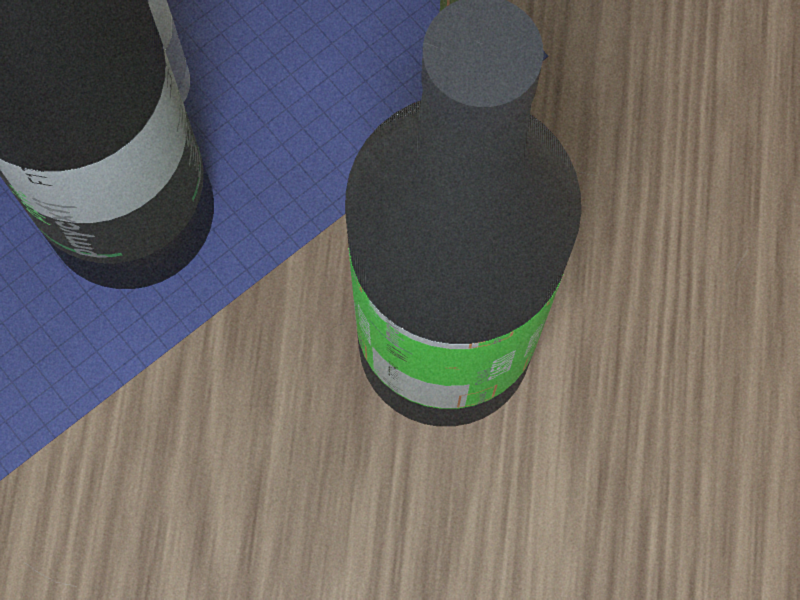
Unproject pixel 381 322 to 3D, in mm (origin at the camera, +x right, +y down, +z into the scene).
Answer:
(-6, 8, 526)

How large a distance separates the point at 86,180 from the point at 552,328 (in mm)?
227

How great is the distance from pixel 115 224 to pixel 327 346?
121 millimetres

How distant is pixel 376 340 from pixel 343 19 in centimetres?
20.6

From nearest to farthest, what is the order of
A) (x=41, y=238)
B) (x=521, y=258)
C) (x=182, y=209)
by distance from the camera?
(x=521, y=258) → (x=182, y=209) → (x=41, y=238)

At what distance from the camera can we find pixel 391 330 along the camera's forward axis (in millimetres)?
526

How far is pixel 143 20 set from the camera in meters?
0.500

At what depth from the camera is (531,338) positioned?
555 millimetres

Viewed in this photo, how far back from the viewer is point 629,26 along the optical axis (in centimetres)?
70.7

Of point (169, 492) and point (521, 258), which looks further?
point (169, 492)

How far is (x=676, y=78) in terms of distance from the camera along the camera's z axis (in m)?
0.701

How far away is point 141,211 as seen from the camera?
0.588 metres

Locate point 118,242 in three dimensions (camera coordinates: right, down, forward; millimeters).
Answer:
(-113, -23, 609)

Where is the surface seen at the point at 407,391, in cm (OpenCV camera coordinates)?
(0.3, 3.6, 60.5)

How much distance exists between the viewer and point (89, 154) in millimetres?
520

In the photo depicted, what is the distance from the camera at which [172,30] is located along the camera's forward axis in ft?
2.110

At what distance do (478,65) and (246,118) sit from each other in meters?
0.331

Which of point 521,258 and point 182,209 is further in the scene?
point 182,209

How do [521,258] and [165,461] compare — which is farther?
[165,461]

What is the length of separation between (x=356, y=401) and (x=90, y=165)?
183 millimetres

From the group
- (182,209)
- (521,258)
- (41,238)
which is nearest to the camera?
(521,258)

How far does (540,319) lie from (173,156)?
155 mm

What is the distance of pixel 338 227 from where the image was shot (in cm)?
68.1
